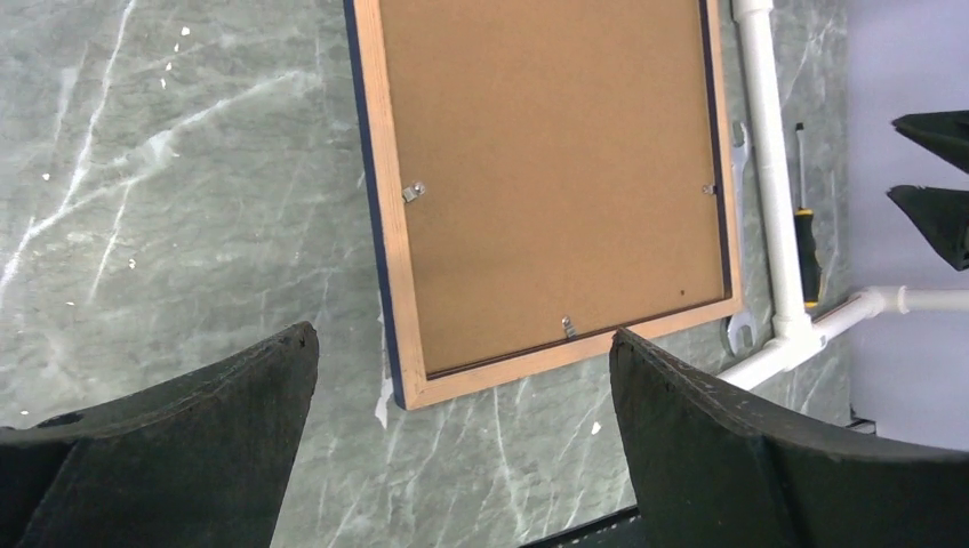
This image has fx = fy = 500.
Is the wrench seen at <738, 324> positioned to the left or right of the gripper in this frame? right
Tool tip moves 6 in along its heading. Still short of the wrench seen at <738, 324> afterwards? yes
